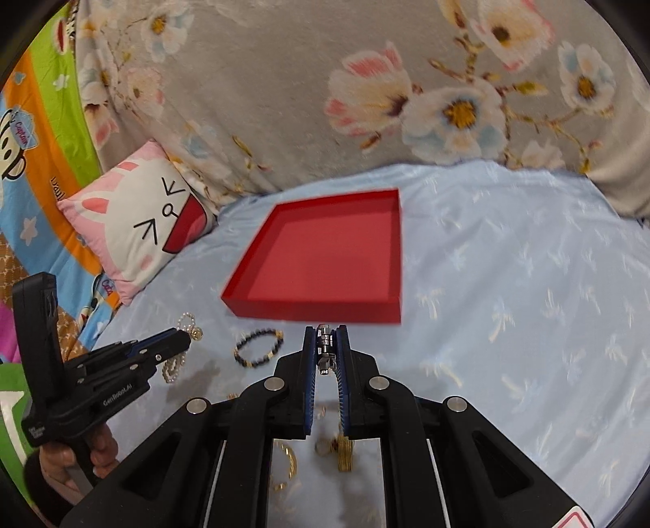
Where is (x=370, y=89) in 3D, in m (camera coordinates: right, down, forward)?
(0.080, -0.337, 0.366)

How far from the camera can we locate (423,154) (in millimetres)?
462

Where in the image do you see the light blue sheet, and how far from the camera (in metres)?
(528, 305), 0.240 metres

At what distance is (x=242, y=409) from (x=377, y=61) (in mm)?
490

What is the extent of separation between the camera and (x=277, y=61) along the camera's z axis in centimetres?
34.0

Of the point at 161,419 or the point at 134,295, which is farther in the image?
the point at 134,295

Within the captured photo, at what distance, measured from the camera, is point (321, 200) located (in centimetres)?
46.1

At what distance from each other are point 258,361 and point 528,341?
12.93 inches

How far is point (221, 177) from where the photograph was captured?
0.610m

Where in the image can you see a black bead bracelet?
(260, 349)

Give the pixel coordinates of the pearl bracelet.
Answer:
(187, 325)

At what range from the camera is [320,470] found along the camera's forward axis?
186mm

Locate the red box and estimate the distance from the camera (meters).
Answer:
(325, 260), 0.404 meters

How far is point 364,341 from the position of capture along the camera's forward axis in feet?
0.930

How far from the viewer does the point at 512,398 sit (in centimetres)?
17.7

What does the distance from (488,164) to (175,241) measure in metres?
0.770

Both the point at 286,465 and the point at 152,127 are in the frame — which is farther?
the point at 152,127

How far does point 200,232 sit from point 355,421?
716mm

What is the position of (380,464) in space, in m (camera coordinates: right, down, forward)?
(0.049, 0.175, 0.177)

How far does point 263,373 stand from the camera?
28.4 centimetres

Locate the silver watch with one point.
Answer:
[323, 345]

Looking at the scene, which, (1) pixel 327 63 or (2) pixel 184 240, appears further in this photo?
(2) pixel 184 240

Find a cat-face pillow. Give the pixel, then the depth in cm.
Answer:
(137, 219), 48.1 cm
